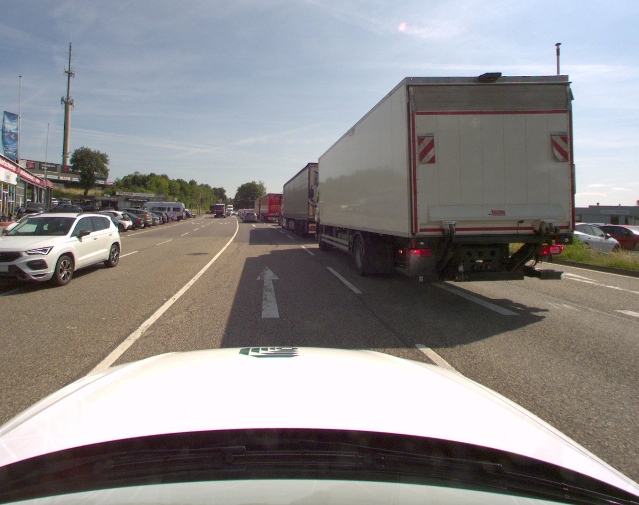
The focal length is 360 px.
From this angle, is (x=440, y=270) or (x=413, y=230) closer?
(x=413, y=230)

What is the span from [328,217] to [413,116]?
6.80 m

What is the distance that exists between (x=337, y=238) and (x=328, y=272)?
6.61ft

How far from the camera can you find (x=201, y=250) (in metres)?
14.0

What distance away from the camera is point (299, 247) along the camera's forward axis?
15516mm

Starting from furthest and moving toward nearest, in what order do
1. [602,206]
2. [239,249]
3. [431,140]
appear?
1. [602,206]
2. [239,249]
3. [431,140]

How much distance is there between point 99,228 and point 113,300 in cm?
362

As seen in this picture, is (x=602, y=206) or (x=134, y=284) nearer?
(x=134, y=284)

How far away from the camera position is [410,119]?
224 inches

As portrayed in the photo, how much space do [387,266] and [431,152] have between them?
3.40m

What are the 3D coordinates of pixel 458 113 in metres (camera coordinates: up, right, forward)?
(2.16, 2.13, 5.77)

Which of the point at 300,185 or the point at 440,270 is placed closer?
the point at 440,270

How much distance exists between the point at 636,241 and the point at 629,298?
19.7m

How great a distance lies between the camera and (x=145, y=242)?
17.8m

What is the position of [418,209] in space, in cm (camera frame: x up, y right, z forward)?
(68, 150, 583)

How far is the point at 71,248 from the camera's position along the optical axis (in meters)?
7.50

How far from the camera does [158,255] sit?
39.9 ft

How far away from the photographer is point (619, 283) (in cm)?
881

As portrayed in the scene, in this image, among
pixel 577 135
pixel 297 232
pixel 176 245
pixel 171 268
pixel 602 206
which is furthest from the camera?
pixel 602 206

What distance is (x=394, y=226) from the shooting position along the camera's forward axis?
6539 millimetres

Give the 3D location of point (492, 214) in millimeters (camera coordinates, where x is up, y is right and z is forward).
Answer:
(614, 2629, 6022)

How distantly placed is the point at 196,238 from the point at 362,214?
47.3 feet

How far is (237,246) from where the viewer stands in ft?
50.9
